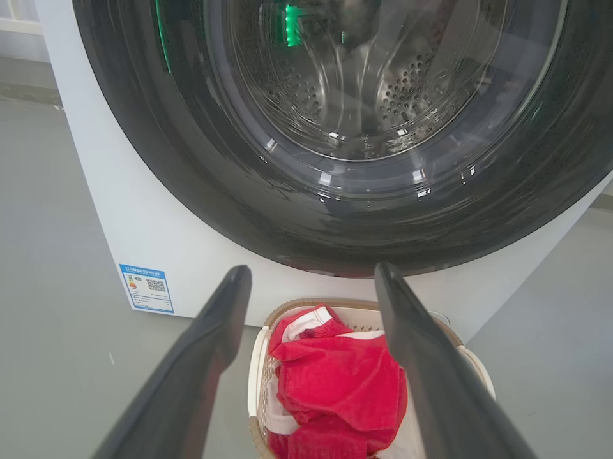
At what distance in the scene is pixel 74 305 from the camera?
520 mm

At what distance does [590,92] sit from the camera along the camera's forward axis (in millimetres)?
287

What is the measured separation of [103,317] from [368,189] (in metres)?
0.486

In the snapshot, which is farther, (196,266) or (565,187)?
(196,266)

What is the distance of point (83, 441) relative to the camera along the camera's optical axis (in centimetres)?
38.5

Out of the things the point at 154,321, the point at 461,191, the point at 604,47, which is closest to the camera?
the point at 604,47

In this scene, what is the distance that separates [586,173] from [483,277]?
18.1 centimetres

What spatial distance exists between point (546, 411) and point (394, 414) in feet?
1.594

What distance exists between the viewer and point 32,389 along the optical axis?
413 mm

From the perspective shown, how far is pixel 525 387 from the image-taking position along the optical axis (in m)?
0.635

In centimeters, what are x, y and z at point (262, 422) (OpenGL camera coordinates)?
(-6.0, -26.3, -40.6)

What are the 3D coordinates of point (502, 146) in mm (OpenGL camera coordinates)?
(225, 95, -349)

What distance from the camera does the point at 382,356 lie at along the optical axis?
38.6 cm

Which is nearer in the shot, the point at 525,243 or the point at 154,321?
the point at 525,243

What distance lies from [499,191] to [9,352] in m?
0.714

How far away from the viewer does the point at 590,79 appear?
0.926ft

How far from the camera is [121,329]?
51.0cm

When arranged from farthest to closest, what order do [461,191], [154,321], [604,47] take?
[154,321] > [461,191] > [604,47]

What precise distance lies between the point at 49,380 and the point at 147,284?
188mm

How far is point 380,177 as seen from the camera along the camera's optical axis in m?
0.379

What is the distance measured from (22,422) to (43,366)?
3.07 inches

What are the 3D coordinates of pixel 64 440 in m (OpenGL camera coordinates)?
(-0.318, -0.278, -0.380)

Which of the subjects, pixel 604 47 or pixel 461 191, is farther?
pixel 461 191
